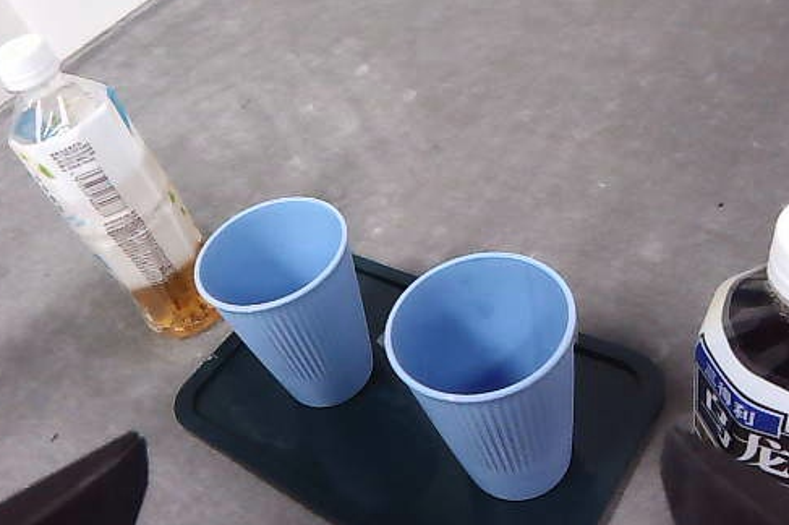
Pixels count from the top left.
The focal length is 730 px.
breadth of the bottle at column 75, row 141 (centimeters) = 6.2
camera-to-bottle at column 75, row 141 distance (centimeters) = 39.0
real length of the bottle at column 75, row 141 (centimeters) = 20.8
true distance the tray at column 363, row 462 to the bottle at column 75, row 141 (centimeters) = 23.2
